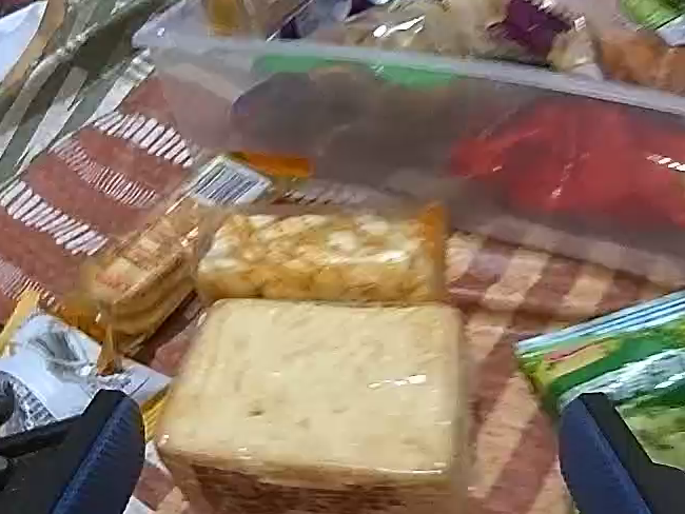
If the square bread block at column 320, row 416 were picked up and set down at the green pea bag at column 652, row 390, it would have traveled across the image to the right.
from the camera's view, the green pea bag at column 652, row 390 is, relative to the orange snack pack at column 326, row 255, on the right.
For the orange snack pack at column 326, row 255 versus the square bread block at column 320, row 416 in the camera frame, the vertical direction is up.
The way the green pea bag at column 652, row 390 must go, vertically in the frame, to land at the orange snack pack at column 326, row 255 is up.
